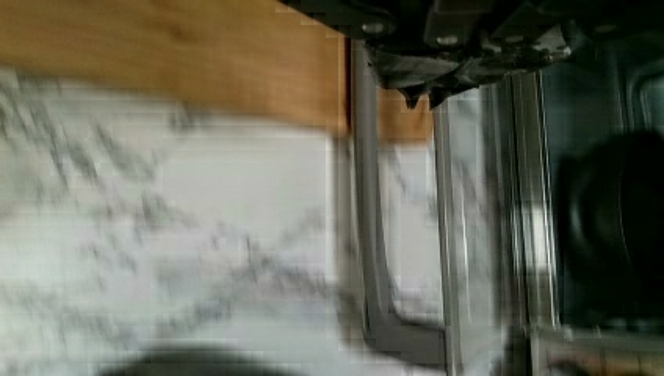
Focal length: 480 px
For this image, determine the depth of pixel x=312, y=235. I need it in cm. Tell me briefly.

It's roughly 33.1 centimeters from the lens.

Okay, how far behind pixel x=237, y=231 does pixel x=526, y=284 sit, in cm? Tell me briefly.

I'd say 13.0 centimeters.

How far away does pixel x=569, y=325 sit from the point where this was shot, in cm? Tell me briefly.

40.4 centimeters or so.

How far from the camera would you say pixel x=86, y=162 is, in cm? Tell me briefly.

That's 25.0 centimeters.

Give the depth of pixel x=393, y=138 relative to the camera. I need it in cm. Tell me briefly.

Close to 36.3 centimeters.

Let me know the depth of pixel x=185, y=115. I need it in cm. Tell me briefly.

Its depth is about 28.5 centimeters.

Tell me how far it is between pixel x=526, y=284 and pixel x=86, y=162. I need it in cm. Tell me briefly.

It's about 35.9 centimeters.

